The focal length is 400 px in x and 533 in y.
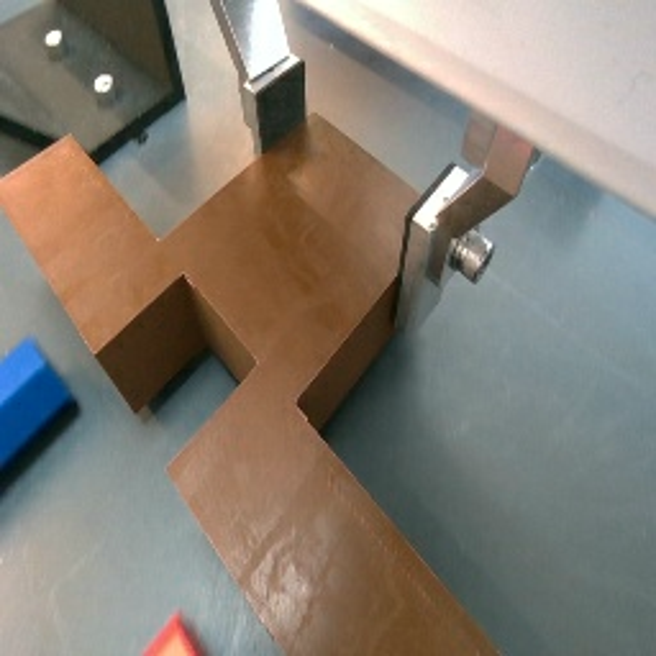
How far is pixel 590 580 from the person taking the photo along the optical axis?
0.118 meters

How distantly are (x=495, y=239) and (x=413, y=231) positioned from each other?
3.31 inches

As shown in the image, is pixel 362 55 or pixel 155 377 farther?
pixel 362 55

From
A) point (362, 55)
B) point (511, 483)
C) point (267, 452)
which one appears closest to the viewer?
point (267, 452)

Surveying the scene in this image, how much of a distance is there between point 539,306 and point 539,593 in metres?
0.082

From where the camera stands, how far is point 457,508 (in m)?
0.127

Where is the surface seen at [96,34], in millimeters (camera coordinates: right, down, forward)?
(-133, -130, 234)

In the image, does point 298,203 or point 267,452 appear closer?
point 267,452

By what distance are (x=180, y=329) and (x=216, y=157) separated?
0.088 metres

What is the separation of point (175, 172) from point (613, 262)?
201mm

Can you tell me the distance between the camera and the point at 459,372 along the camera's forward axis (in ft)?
0.485

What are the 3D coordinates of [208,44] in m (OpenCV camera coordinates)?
(-0.068, -0.129, 0.241)

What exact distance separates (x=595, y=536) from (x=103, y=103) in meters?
0.254

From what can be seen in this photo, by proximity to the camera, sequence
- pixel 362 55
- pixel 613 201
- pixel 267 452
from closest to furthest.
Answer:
pixel 267 452
pixel 613 201
pixel 362 55

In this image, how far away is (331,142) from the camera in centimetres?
15.2

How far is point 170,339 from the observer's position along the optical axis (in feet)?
0.441

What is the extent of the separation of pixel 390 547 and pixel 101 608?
0.087 metres

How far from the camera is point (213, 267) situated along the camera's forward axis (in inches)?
4.99

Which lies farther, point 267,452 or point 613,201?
point 613,201

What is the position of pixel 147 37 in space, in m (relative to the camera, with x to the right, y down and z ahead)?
(-0.087, -0.110, 0.199)

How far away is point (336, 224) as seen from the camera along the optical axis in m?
0.135

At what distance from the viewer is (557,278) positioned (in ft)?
0.548

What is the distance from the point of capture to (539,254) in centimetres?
17.2
